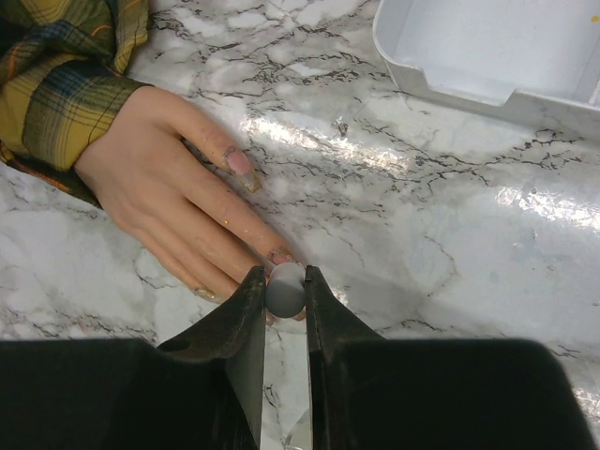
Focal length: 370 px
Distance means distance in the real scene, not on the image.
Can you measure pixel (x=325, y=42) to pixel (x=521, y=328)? 16.5 cm.
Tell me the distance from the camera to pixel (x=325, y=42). 18.8 cm.
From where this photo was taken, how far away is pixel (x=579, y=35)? 14.6 cm.
